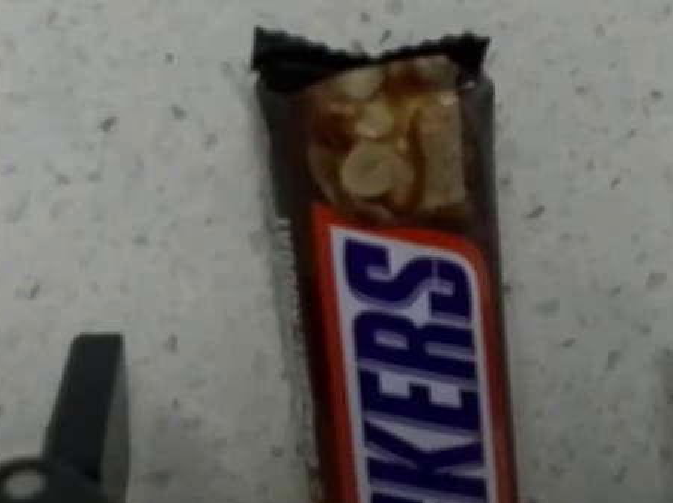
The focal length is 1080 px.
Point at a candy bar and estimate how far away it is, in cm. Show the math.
Location: (385, 233)
Endpoints: (285, 328), (502, 312)
Size in the image = √((502 - 285)² + (328 - 312)²) = 218 px
Physical size ≈ 3.1 cm
Distance = focal length · physical size / size in the image = 1080 · 3.1 / 218 = 15.4 cm
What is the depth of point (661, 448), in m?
0.178
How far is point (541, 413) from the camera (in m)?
0.177
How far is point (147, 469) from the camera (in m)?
0.177
